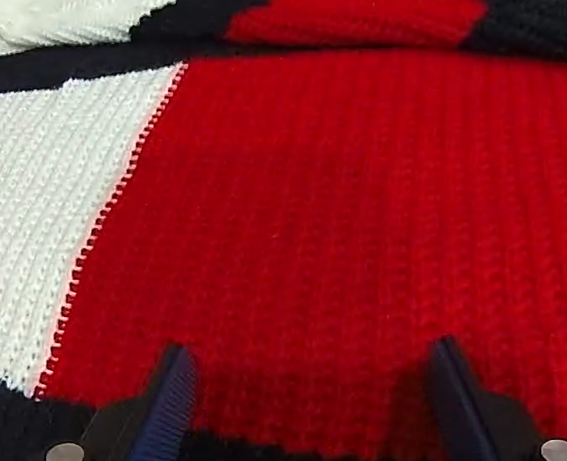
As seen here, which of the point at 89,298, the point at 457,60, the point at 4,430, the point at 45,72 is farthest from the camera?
the point at 45,72

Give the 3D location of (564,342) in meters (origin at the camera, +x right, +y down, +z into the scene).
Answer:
(0.074, 0.031, 0.120)

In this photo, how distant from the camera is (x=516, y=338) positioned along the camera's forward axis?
0.408 ft

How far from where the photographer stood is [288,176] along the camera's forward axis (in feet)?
0.57

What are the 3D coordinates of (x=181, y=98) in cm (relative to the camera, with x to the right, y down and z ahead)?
(-4.4, -5.6, 21.1)

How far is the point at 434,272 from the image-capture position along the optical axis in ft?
0.47

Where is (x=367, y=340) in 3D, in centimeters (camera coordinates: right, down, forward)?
(2.2, 2.9, 13.4)

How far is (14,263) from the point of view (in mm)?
172

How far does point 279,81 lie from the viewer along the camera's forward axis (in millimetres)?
206

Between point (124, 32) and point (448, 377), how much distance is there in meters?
0.23

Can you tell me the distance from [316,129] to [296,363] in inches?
3.52

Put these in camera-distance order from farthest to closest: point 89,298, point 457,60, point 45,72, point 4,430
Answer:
1. point 45,72
2. point 457,60
3. point 89,298
4. point 4,430

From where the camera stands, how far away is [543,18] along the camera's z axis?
18.1 centimetres

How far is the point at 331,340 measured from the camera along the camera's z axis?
0.444 ft

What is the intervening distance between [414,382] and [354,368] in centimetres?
1.6

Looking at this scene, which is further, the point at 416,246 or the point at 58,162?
the point at 58,162

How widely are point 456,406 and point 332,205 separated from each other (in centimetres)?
8.4

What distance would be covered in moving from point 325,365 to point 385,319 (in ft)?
0.07

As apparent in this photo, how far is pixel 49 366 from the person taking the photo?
14.4cm

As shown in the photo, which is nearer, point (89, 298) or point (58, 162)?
point (89, 298)

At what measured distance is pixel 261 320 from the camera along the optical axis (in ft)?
0.47

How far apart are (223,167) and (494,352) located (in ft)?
0.36

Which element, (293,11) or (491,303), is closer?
(491,303)
